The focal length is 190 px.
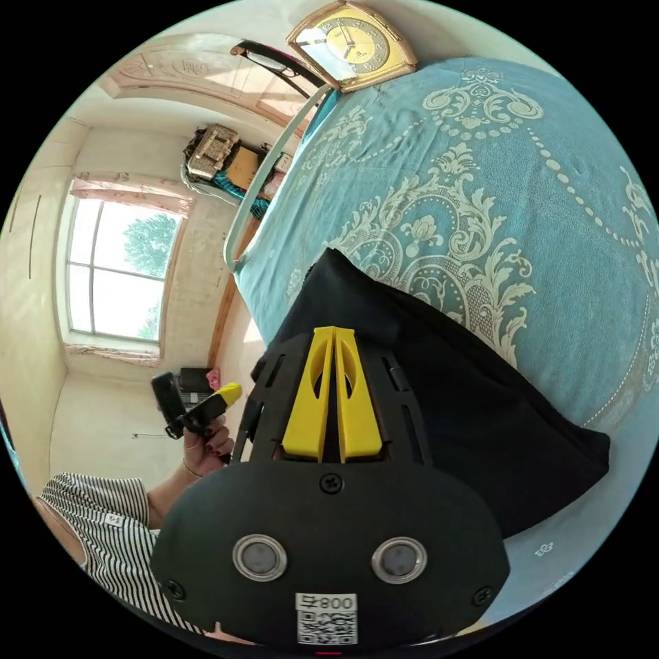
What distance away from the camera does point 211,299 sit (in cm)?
301.7

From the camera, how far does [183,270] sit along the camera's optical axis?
2.43m

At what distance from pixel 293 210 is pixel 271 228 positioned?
0.456 ft

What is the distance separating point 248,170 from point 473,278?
8.284 feet

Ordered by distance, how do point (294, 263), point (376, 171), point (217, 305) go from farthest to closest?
point (217, 305) → point (294, 263) → point (376, 171)

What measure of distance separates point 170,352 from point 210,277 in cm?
186.7

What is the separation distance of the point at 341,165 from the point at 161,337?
13.275ft

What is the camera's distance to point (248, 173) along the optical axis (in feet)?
5.50

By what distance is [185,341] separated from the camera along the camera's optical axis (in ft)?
10.51

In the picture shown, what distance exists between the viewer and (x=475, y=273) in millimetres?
180

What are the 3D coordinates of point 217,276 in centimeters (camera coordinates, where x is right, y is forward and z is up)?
(-184.0, 280.9, 87.2)

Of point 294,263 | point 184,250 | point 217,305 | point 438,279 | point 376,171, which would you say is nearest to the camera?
point 438,279

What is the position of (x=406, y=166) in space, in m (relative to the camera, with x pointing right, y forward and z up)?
(0.136, 0.261, 0.294)

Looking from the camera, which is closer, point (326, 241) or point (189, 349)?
point (326, 241)

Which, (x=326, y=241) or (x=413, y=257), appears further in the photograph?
(x=326, y=241)

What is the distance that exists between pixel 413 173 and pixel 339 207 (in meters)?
0.18

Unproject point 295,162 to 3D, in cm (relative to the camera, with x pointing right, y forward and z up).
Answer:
(-13.8, 60.2, 66.6)

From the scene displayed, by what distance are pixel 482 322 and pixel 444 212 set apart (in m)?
0.16

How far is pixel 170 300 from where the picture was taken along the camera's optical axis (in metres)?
2.58

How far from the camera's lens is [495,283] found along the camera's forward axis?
0.16 meters

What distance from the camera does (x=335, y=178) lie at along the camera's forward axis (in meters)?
0.41

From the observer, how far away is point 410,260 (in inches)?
9.66
